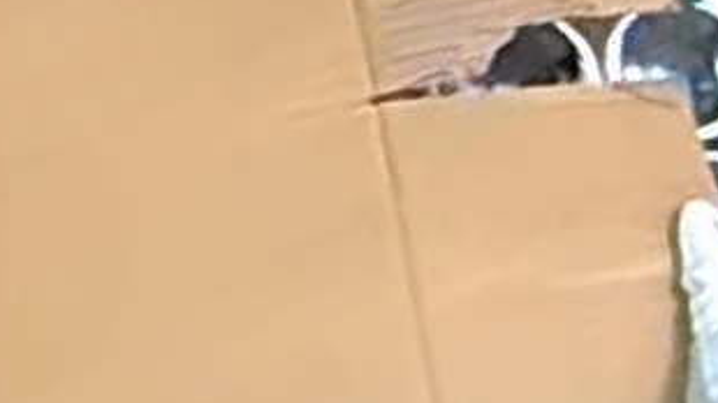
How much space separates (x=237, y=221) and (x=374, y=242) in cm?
6.5

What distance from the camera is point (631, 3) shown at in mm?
807

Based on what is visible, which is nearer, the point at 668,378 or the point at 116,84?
the point at 668,378

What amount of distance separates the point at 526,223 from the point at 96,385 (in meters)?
0.197

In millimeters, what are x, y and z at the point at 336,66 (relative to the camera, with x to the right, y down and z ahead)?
(-10, -62, 802)

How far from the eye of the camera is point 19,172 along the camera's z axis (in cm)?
81.1

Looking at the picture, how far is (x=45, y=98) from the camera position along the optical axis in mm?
830

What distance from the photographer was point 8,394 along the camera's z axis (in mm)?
755

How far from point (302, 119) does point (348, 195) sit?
0.151 feet

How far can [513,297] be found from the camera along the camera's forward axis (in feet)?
2.437

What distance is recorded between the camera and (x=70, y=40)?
2.751 feet

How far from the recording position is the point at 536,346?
73.3 centimetres

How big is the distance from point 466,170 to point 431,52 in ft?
0.210

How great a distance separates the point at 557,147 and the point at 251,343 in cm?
15.8

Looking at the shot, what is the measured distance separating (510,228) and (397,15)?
0.120m

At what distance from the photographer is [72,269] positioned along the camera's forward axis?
0.785 metres

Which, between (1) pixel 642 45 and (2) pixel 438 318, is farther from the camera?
(1) pixel 642 45

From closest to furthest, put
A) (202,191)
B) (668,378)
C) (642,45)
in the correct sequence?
(668,378) < (202,191) < (642,45)

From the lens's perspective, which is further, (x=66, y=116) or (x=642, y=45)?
(x=642, y=45)

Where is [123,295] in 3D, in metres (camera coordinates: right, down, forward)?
(-0.103, 0.041, 0.777)

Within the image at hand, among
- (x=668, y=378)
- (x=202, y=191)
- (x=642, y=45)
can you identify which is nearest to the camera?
(x=668, y=378)

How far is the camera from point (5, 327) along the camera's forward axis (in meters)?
0.771

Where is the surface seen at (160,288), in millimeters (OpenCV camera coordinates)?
(-87, 38, 777)
